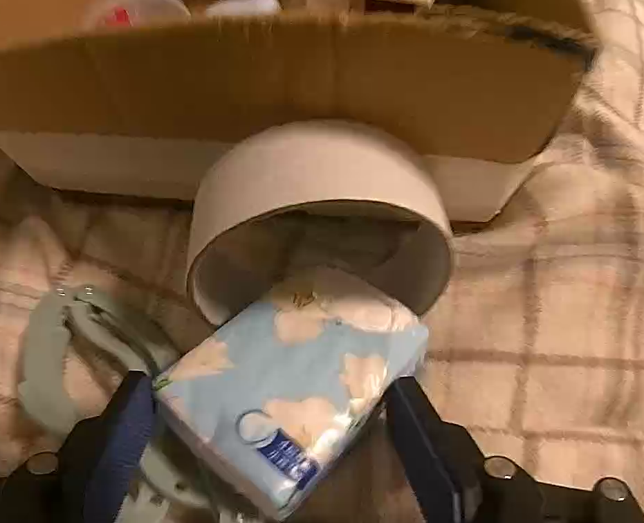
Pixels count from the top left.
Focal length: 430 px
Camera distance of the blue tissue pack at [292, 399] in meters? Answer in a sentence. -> The depth of the blue tissue pack at [292, 399] is 0.106 m.
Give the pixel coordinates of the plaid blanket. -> [618, 304]
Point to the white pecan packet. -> I don't see the white pecan packet anywhere in the frame.
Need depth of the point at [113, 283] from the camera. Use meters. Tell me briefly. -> The scene depth at the point at [113, 283] is 0.169 m.
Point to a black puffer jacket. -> I can't see the black puffer jacket here.
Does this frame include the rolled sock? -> no
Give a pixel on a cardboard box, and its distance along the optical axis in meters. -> [272, 81], 0.099 m
